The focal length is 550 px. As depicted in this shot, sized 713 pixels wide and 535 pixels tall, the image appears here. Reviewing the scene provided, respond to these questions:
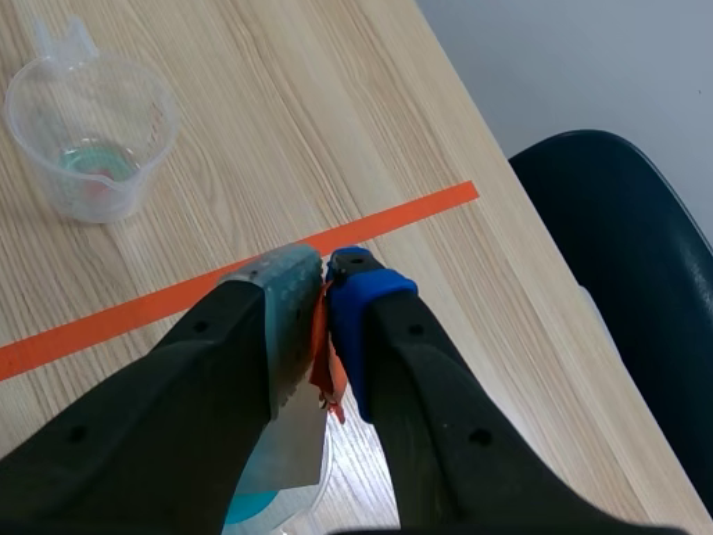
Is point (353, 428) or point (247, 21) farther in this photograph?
point (247, 21)

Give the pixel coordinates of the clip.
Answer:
(329, 372)

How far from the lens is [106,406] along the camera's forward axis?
0.229ft

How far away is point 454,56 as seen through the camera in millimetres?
1082

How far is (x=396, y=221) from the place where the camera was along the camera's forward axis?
491 millimetres

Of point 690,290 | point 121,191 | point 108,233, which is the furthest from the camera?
point 690,290

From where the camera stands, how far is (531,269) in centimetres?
53.8

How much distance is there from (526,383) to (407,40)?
37.2 centimetres

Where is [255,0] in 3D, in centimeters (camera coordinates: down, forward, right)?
(-25.3, 50.9, -9.5)

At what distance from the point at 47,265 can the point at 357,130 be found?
0.280 metres

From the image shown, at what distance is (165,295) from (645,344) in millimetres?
477

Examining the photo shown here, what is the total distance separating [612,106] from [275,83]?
3.072 feet

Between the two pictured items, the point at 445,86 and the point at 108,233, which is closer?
the point at 108,233

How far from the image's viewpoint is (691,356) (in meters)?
0.541

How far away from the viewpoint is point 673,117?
1161mm

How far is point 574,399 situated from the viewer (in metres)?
0.507

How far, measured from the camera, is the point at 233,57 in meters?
0.479

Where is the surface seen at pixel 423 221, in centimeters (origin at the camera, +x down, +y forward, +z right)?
(-4.3, 50.4, 6.3)

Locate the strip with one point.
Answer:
[289,445]
